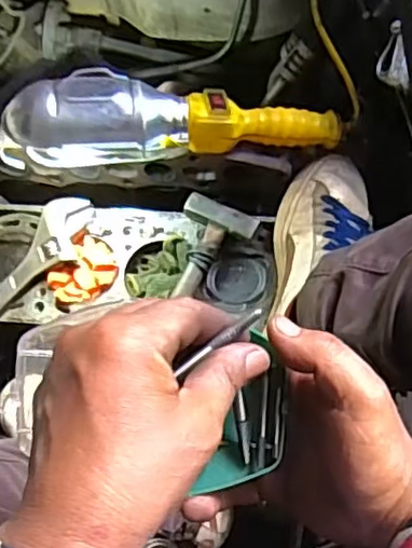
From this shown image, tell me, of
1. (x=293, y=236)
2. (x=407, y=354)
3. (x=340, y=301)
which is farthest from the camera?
(x=293, y=236)

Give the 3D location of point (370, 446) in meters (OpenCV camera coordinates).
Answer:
(0.076, 0.080, 0.293)

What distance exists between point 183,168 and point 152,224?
7.2cm

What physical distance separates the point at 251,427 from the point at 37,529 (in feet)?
0.423

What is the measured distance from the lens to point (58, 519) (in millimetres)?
237

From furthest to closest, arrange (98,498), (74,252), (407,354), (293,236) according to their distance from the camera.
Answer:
1. (74,252)
2. (293,236)
3. (407,354)
4. (98,498)

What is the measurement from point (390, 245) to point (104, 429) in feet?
1.072

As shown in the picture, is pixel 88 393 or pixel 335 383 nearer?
pixel 88 393

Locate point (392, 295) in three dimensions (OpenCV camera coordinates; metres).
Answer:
(0.131, 0.015, 0.458)

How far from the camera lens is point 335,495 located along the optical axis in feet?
1.020

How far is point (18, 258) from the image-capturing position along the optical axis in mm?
770

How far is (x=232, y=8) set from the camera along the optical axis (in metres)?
0.862

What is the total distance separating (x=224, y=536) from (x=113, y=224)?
0.357 metres

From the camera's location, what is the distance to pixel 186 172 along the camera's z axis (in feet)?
2.334

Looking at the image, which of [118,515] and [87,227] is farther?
[87,227]

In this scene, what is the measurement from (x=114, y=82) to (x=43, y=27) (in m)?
0.294

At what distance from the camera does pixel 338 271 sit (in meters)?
0.524

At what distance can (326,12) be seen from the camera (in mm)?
674

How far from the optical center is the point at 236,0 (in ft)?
2.789

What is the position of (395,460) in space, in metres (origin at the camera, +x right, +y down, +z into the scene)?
(0.089, 0.087, 0.297)

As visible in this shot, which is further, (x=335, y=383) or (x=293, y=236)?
(x=293, y=236)

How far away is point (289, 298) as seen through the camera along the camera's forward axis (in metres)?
0.586

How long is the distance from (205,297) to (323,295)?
196 mm
